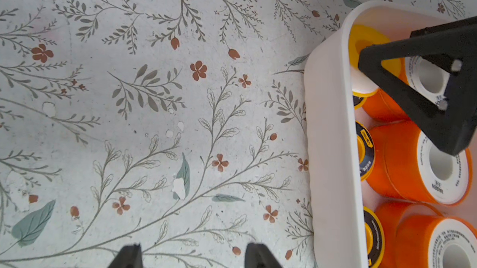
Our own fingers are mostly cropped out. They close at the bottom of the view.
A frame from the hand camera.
- Left or right: where is the orange spool at pixel x=417, y=173 relative to the jaws? Answer in a sentence.
- Relative to the end effector, the orange spool at pixel x=417, y=173 falls on the right.
- With 40 mm more along my pointing direction, would I still be short of the orange spool at pixel x=417, y=173? Reply YES or NO.
- YES.
